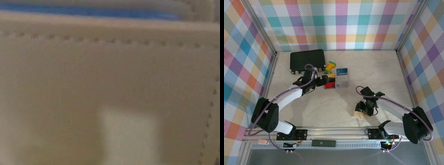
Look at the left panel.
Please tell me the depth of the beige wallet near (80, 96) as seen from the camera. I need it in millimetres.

66

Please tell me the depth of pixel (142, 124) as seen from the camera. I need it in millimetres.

66

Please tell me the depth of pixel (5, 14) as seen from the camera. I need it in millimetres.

62

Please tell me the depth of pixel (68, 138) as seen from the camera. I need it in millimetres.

74

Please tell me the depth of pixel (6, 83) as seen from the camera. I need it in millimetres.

70

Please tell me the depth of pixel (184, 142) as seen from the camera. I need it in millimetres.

67

